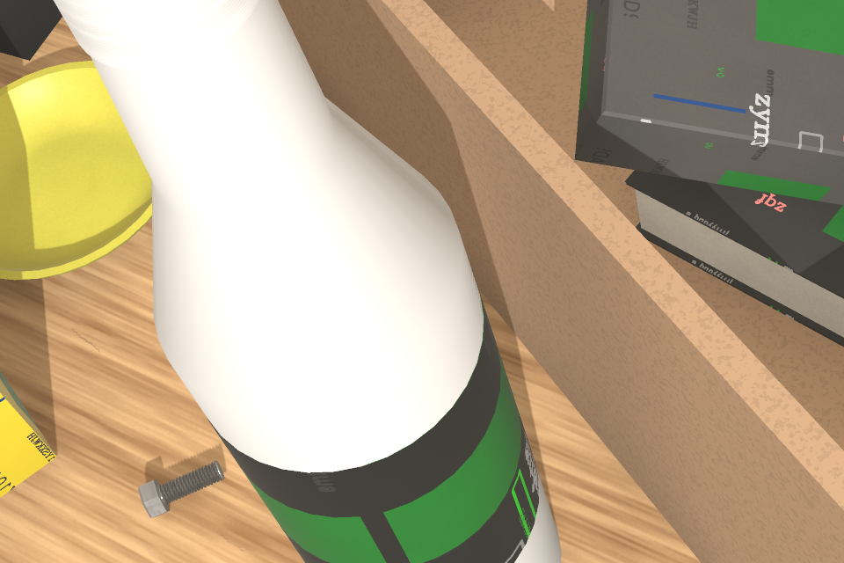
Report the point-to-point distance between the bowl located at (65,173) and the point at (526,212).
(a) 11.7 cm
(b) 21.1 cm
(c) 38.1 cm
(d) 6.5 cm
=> b
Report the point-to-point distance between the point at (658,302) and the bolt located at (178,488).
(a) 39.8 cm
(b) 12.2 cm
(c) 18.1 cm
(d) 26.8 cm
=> c
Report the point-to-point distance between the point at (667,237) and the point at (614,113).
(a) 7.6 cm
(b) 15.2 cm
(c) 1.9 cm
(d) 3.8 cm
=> a
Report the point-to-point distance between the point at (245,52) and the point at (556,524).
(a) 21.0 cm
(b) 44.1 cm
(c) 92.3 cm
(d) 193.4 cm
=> a
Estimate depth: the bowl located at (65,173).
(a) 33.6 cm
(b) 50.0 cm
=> b
